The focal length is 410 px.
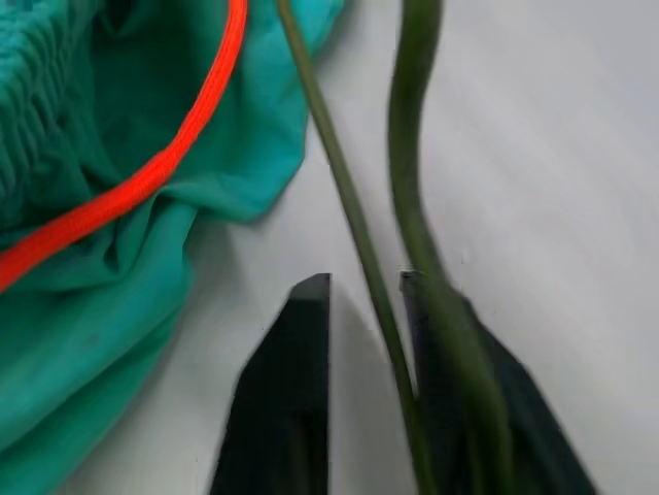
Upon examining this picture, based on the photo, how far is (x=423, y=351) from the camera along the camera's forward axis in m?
0.081

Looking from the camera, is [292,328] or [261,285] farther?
[261,285]

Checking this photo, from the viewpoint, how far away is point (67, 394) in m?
0.081

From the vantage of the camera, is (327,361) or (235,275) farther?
(235,275)

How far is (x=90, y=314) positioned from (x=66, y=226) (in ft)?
0.062

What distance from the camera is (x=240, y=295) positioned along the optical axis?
0.116 meters

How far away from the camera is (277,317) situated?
0.078 metres

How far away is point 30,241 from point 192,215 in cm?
3.3

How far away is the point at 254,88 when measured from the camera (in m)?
0.117

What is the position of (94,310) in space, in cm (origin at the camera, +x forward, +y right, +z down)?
(8.6, -5.0, 1.4)

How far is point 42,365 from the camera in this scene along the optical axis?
8.2 centimetres

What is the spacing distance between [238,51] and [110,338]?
82 millimetres

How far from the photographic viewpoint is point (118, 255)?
0.302 ft

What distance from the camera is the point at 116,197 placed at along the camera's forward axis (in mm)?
88

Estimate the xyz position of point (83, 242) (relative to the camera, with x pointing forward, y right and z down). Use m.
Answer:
(0.092, -0.056, -0.001)

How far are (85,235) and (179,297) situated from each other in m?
0.025

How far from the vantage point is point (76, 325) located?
3.32 inches

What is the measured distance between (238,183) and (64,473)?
0.255 feet

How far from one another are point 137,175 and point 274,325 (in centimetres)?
4.7

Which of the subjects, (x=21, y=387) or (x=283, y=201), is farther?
(x=283, y=201)

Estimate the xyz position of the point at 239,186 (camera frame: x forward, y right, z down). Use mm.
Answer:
(112, -24, -17)
